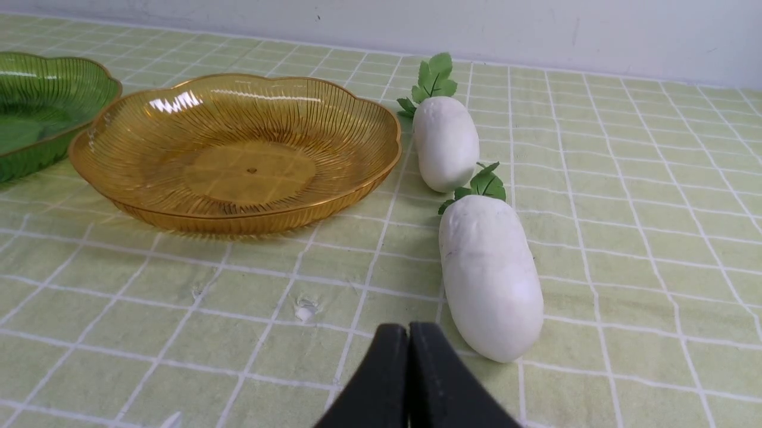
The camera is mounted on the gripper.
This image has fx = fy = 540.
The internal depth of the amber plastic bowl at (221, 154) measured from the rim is 4 centimetres.
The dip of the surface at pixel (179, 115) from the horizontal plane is 41 deg.
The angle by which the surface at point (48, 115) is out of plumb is 78 deg.
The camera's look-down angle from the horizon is 33 deg.
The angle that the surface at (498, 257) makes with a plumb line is 82 deg.
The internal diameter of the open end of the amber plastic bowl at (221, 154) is 23 centimetres.
